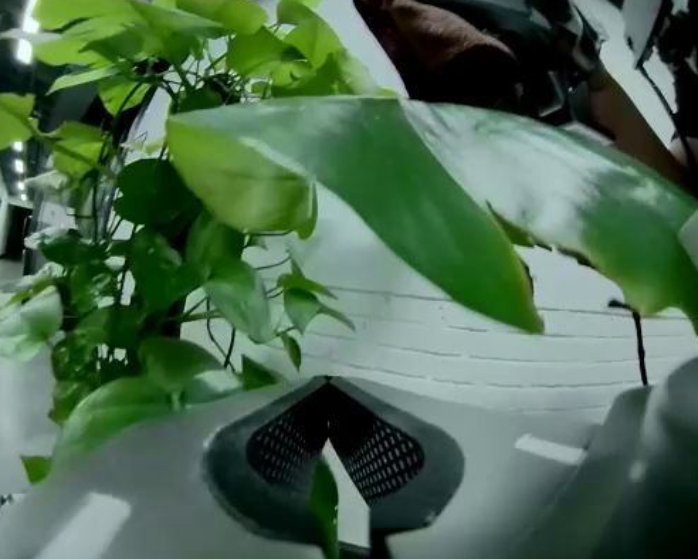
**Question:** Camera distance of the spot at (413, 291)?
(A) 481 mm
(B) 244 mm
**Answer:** A

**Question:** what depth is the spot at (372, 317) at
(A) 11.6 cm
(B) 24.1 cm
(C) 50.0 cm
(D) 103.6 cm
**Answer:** C

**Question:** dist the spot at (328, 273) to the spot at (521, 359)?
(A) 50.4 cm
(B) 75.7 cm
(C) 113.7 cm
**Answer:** A

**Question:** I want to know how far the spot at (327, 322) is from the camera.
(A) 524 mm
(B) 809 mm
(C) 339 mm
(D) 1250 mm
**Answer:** A

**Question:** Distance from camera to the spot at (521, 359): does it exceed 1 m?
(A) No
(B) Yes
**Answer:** A

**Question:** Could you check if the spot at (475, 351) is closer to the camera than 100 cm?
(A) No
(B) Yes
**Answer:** B

